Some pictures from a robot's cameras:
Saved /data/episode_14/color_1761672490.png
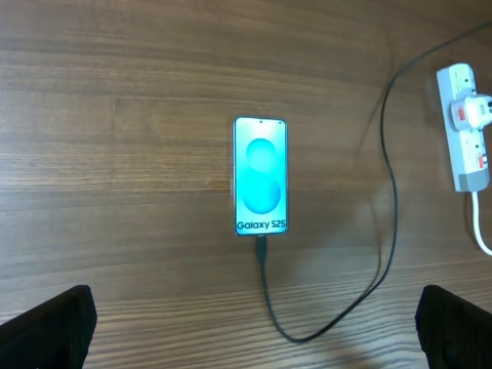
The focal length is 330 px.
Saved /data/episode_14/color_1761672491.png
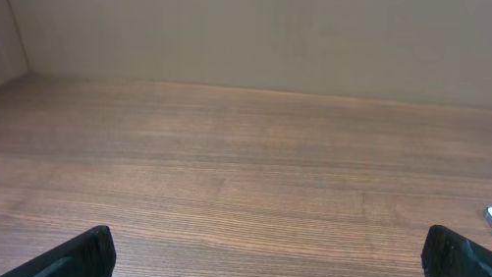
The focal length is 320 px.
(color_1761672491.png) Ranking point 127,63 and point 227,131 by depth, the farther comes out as point 127,63.
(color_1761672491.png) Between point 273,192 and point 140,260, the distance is 15.6 centimetres.
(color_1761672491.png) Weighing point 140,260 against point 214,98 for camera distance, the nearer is point 140,260.
